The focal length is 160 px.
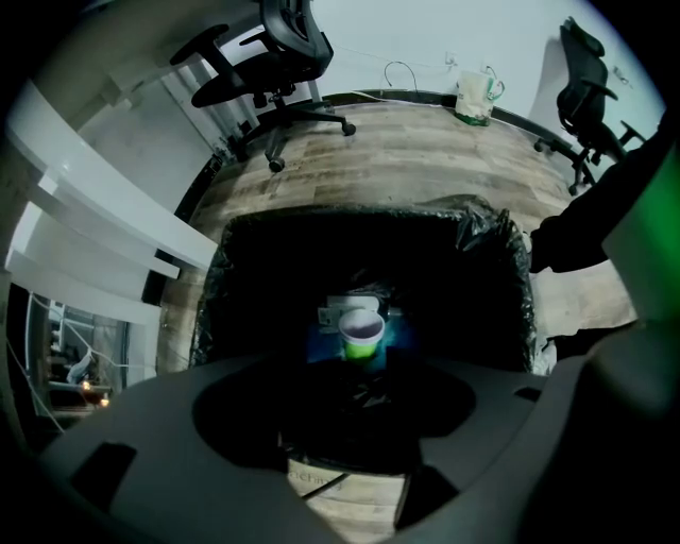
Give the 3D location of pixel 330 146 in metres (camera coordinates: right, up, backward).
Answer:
(-0.041, 0.589, -0.636)

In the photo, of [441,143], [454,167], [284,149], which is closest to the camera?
[454,167]

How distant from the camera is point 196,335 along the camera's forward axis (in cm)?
11.2

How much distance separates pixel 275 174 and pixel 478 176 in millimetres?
851

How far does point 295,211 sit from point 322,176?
529 mm

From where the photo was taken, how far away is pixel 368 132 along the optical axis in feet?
2.096

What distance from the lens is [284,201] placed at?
0.554 m

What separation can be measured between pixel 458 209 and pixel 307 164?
695mm

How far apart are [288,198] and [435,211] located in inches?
22.29

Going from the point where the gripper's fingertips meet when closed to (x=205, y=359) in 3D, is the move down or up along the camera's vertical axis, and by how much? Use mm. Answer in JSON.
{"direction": "down", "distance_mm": 28}

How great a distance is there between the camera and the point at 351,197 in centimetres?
50.4

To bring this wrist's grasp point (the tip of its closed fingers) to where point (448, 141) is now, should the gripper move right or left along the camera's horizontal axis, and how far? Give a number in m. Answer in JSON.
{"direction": "right", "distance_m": 0.507}

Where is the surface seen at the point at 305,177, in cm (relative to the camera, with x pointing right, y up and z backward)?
(-13.7, 37.7, -58.1)

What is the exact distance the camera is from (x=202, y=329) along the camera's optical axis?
0.116m

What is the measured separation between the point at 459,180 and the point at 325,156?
54.8cm

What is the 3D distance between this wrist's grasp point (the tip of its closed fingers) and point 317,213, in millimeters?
112

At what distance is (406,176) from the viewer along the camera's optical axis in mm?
499

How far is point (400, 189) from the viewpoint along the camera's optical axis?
19.02 inches

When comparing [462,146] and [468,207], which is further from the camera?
[462,146]

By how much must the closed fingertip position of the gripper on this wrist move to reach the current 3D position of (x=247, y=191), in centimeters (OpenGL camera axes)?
(-42.9, 42.0, -51.7)

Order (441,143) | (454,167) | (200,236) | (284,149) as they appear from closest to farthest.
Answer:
(200,236) → (454,167) → (441,143) → (284,149)

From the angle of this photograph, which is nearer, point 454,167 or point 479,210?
point 479,210

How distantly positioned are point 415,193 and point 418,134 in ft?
1.452

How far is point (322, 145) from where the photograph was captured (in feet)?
2.138

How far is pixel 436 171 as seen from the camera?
1.610ft

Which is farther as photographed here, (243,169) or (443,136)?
(243,169)

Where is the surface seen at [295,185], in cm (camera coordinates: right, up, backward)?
(-17.2, 34.1, -57.4)
